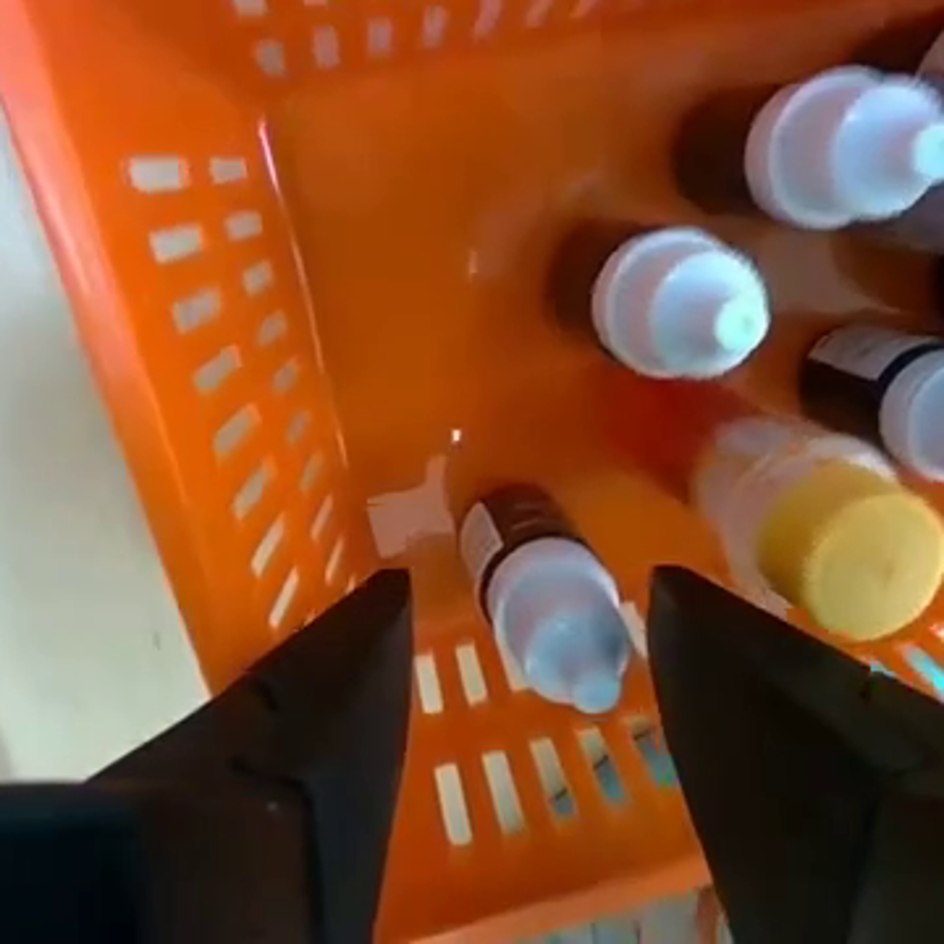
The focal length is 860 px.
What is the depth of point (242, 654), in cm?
8.8
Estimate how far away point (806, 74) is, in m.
0.13
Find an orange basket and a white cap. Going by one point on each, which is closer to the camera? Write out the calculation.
Orange basket: pixel (318, 166), depth: about 12.4 cm
White cap: pixel (853, 142), depth: about 9.2 cm
Comparison: 9.2 < 12.4
Closer: white cap
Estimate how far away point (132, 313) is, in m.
0.08
